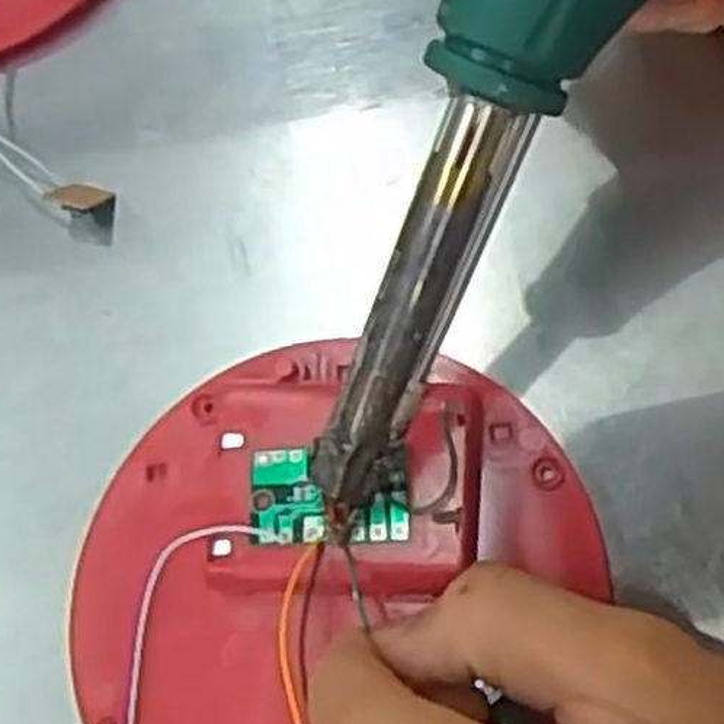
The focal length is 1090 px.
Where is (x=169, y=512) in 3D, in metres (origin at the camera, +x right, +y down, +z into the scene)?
(-0.045, 0.035, 0.275)

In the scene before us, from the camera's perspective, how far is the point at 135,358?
0.29m

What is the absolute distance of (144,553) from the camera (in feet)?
0.90

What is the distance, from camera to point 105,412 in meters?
0.29

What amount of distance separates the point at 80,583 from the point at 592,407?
0.33m

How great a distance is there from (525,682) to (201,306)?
131 mm

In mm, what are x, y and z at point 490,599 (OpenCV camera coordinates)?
(26, 46, 214)

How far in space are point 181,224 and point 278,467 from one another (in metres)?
0.08

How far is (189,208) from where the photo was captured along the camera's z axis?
29.9 centimetres

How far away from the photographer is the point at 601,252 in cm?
34.3

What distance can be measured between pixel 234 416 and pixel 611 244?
146 millimetres

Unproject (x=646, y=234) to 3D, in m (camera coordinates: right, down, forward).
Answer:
(0.093, -0.041, 0.343)

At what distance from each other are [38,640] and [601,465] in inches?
13.10

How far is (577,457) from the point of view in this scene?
1.790 feet

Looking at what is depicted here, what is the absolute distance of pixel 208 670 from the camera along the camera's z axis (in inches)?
10.37

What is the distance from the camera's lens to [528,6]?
0.17 meters

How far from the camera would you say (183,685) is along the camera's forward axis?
0.26 meters
